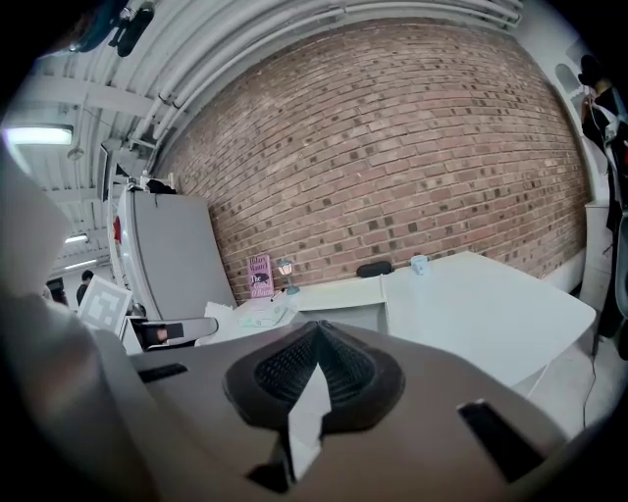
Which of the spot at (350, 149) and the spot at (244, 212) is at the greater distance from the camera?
the spot at (244, 212)
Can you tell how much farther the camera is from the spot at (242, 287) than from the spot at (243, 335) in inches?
21.6 inches
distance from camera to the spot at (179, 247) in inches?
26.0 inches
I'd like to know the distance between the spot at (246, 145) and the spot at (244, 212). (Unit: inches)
17.7 inches
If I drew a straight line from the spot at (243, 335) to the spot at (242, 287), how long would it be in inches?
24.3 inches
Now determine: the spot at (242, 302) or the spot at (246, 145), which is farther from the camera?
the spot at (242, 302)
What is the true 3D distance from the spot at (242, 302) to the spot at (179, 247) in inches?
23.3 inches
